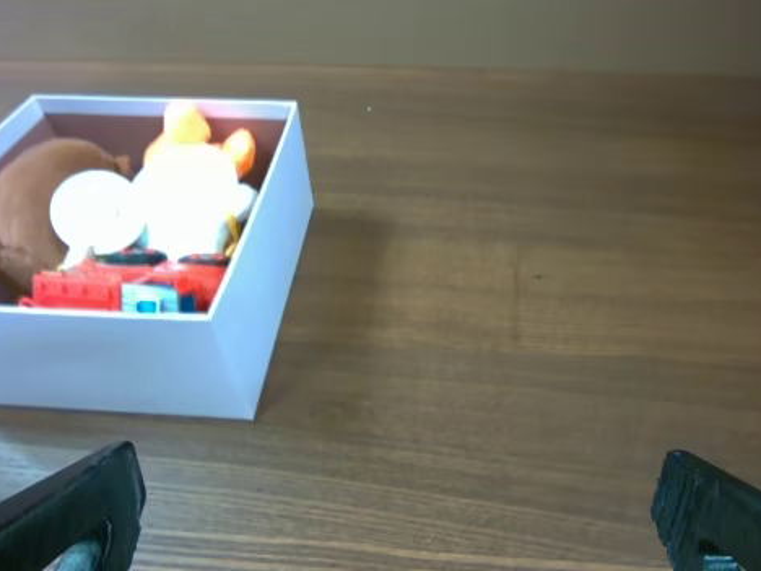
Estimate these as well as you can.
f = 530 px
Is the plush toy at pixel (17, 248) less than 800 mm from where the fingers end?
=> Yes
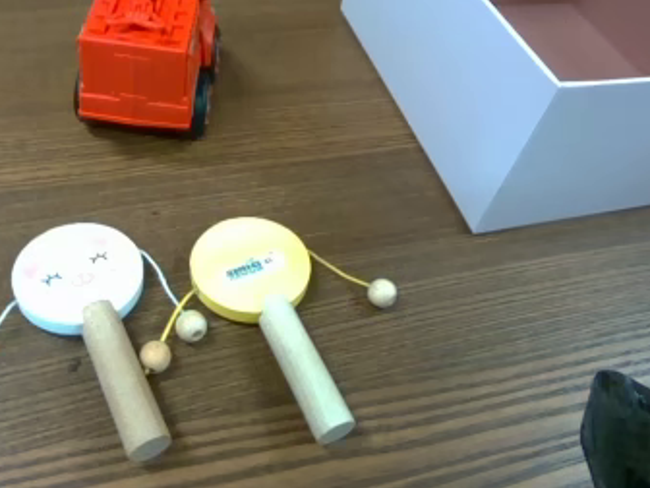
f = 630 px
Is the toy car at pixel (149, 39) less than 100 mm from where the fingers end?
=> No
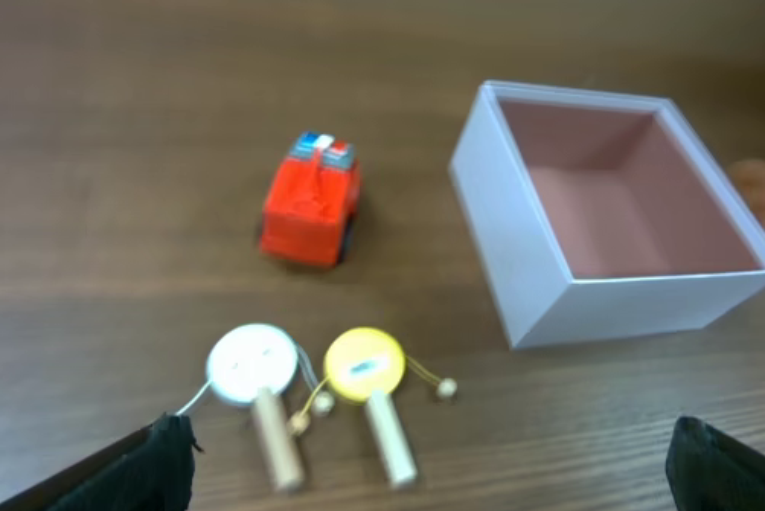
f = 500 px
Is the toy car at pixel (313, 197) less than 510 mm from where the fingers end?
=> Yes
